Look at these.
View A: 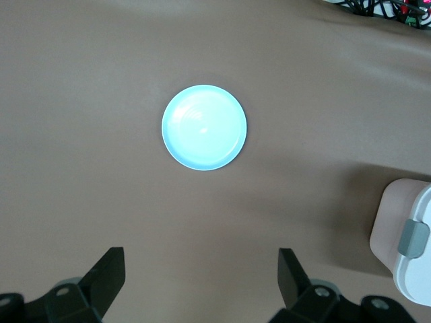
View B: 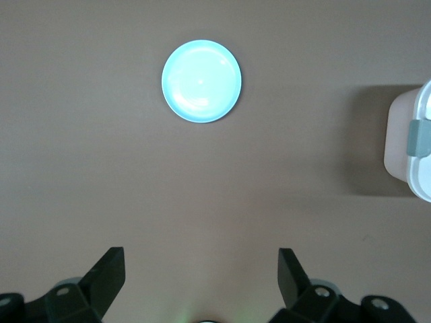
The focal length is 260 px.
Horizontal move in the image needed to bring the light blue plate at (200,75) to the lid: right.
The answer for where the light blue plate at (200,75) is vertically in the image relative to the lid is up.
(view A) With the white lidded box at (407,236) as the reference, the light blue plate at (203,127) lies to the left in the picture.
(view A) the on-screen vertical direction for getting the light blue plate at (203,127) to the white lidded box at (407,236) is down
